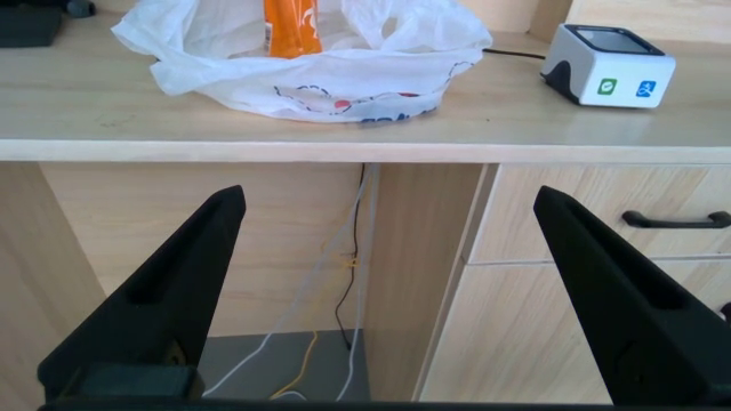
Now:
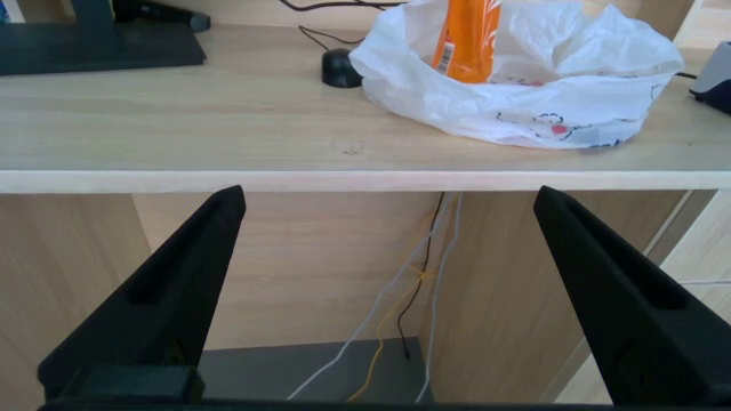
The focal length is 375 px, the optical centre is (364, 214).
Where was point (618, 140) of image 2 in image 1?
[403, 115]
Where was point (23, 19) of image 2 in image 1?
out of view
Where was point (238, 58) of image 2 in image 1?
[92, 41]
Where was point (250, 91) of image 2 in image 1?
[72, 70]
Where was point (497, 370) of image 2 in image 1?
[395, 359]
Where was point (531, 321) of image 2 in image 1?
[411, 308]
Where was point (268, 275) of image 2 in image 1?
hidden
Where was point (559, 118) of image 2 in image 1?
[321, 90]
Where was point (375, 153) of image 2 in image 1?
[138, 125]
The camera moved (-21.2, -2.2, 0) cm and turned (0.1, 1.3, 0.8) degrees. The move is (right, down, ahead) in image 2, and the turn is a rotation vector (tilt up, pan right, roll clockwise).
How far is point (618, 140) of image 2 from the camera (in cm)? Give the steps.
Match in image 1: (403, 115)
Lens distortion: small
Without the rotation = (403, 115) rotated by (-0.1, -1.3, -0.8) degrees = (393, 115)
Disparity in x = 393 - 618 = -225 px
Pixels from centre = 393 - 364 = 29 px
Depth = (focal length * move right - pixels from centre * move ahead) / disparity = (375 * (-21.2) - 29 * 0) / (-225) = (-7950 - 0) / (-225) = -7950 / (-225) = 35.3 cm
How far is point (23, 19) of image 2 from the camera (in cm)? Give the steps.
Match in image 1: out of view, so can't triangulate
Estimated depth ≈ 52.0 cm
